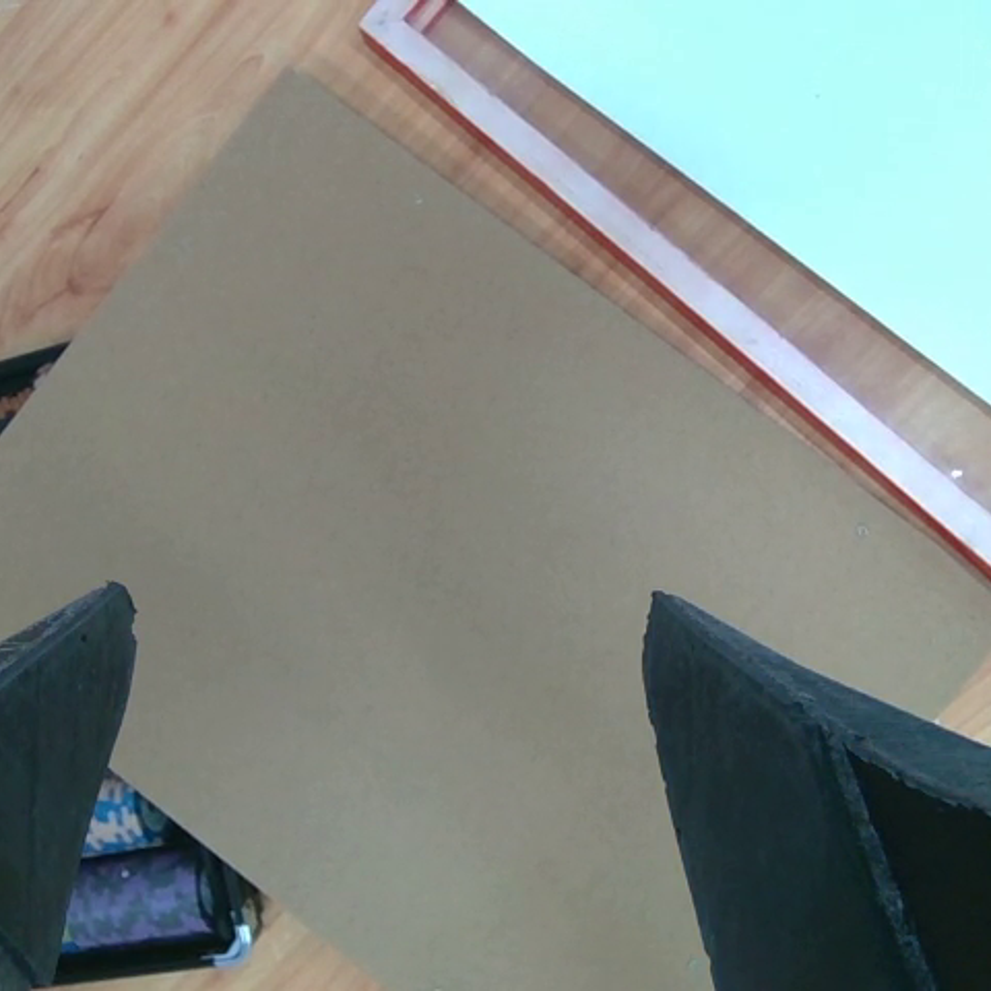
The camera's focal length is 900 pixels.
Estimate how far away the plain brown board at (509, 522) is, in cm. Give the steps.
Actual span: about 30.1 cm
Endpoints: (239, 865), (656, 337)
Span in pixels = sqrt((656 - 239)^2 + (865 - 337)^2) = 673 px
Distance = focal length * actual span / span in pixels = 900 * 30.1 / 673 = 40.3 cm
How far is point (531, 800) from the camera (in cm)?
39.4
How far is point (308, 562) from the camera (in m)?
0.40
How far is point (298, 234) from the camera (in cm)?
40.7
